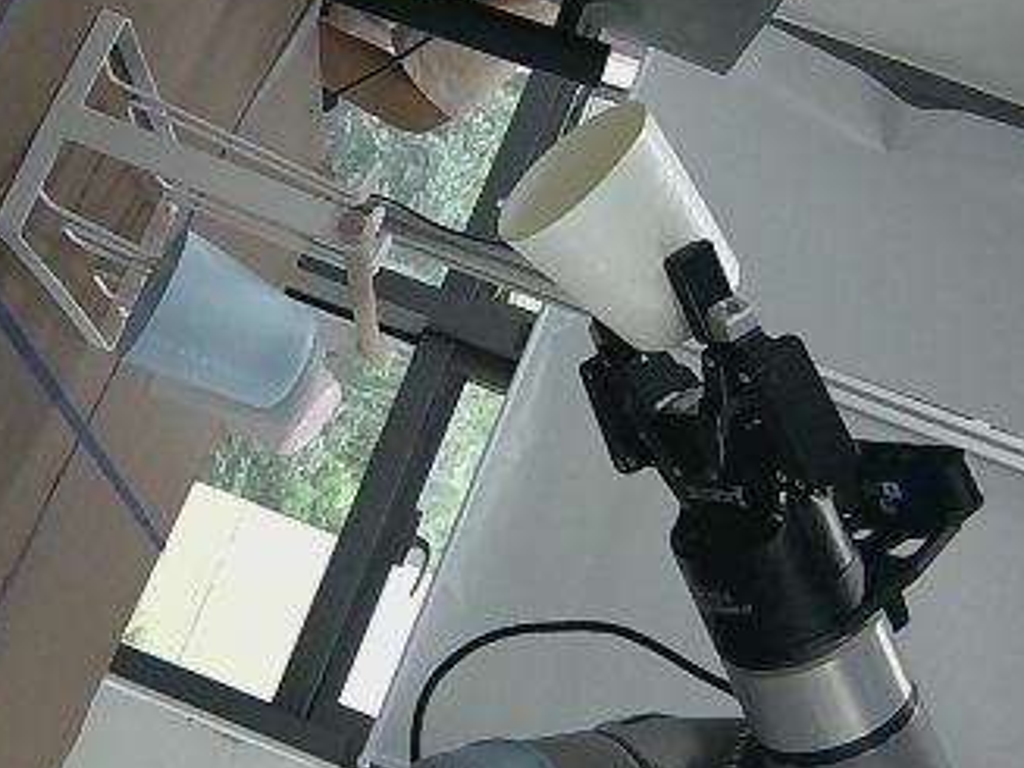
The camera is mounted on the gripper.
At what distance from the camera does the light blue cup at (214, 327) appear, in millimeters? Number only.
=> 727
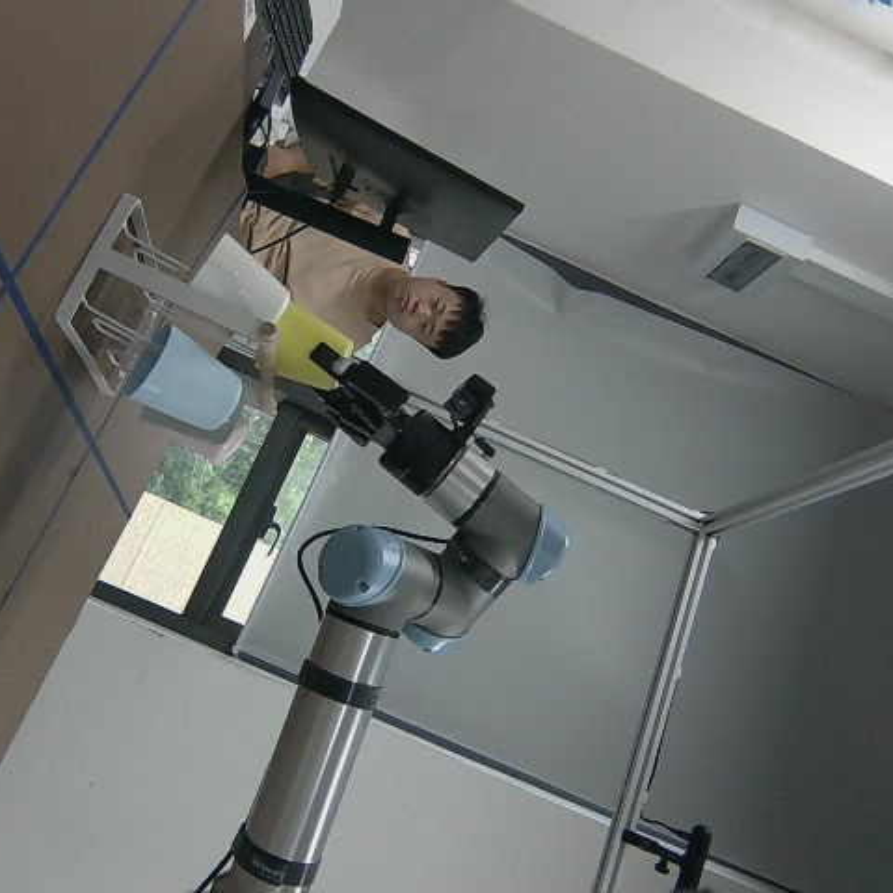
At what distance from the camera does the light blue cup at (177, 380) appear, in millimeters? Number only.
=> 743
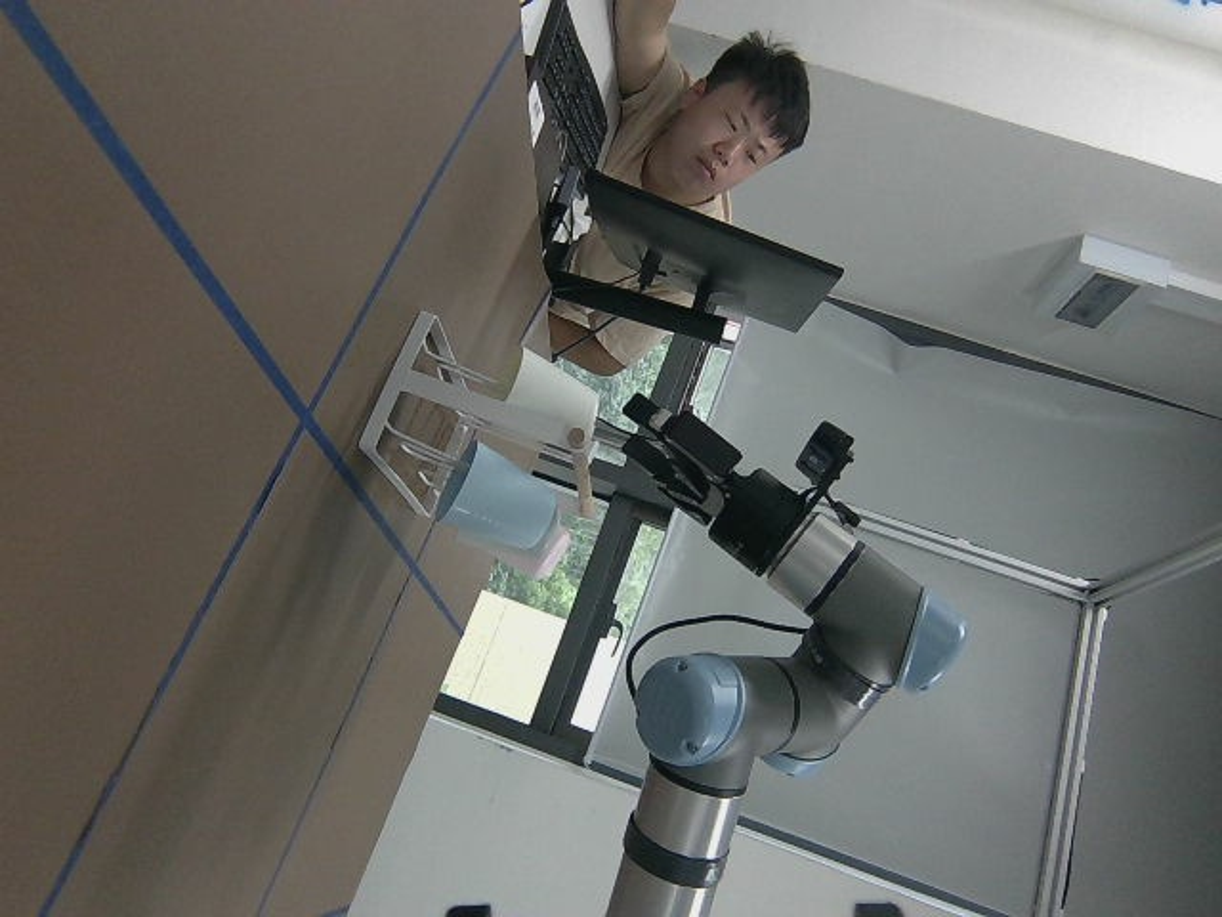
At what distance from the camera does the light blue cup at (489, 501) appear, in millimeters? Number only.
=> 739
